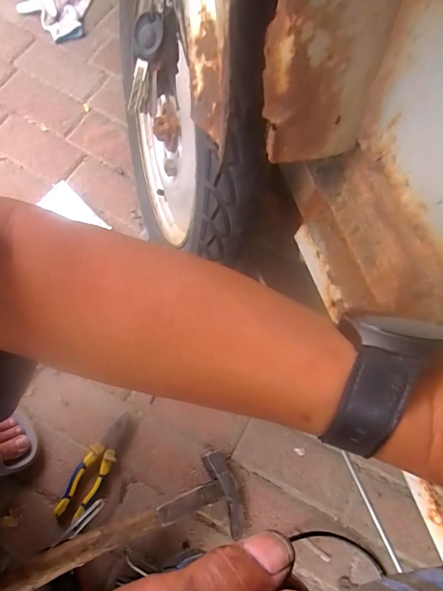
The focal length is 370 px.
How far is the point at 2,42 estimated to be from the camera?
0.952m

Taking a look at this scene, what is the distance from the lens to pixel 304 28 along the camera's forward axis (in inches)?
12.37

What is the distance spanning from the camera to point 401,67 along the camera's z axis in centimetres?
35.0

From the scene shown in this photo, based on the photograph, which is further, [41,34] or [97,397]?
[41,34]

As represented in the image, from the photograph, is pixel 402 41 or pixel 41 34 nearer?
pixel 402 41

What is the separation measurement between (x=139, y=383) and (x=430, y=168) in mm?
257

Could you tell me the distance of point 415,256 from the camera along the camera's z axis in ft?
1.159

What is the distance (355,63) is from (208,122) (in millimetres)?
109

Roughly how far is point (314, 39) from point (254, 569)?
0.329 meters

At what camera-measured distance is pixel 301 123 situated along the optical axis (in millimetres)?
350

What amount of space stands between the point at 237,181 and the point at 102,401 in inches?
15.39

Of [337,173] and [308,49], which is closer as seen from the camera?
[308,49]

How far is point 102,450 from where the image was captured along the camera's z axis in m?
0.525

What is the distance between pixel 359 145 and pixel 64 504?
569mm

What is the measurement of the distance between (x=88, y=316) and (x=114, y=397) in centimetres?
46.4

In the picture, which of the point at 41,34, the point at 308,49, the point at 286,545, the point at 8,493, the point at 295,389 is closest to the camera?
the point at 286,545

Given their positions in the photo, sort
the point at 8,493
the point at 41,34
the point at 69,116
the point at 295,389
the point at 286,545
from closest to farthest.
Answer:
the point at 286,545
the point at 295,389
the point at 8,493
the point at 69,116
the point at 41,34

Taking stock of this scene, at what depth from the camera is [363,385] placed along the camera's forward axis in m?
0.174

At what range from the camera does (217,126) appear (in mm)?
364

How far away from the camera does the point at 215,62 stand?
354 mm

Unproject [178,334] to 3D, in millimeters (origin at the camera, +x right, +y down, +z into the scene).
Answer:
(-24, 24, 184)

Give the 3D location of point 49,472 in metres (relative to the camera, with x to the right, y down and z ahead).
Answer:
(-0.282, 0.293, 0.509)

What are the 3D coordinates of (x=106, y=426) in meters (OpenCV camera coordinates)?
(-0.197, 0.230, 0.567)
